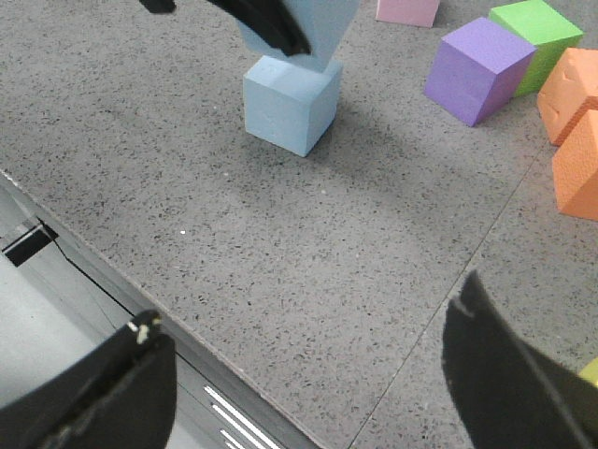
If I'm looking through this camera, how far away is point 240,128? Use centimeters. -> About 40.7 centimeters
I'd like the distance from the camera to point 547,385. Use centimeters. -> About 7.6 centimeters
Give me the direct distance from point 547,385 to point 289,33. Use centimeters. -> About 24.9 centimeters
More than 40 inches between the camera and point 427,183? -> No
